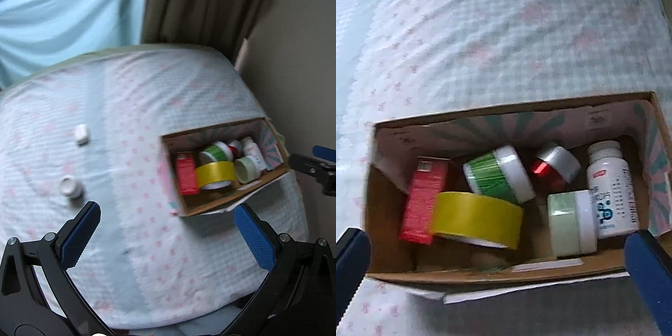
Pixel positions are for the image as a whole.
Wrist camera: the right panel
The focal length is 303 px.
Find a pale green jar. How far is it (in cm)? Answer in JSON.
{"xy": [569, 222], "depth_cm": 28.3}
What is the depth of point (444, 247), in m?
0.338
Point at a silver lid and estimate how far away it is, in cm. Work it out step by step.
Pixel: (558, 164)
Opposite edges: (544, 146), (576, 174)
Apparent size = √((576 − 544)² + (174 − 146)²) = 43 px
Actual size ≈ 4.6 cm
Distance = focal length × actual size ÷ apparent size = 303 × 4.6 ÷ 43 = 32.4 cm
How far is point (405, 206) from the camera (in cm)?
34.0
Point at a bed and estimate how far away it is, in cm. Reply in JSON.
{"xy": [495, 17], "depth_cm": 47.2}
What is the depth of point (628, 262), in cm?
10.0
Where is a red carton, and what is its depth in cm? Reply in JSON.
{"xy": [424, 199], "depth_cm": 32.9}
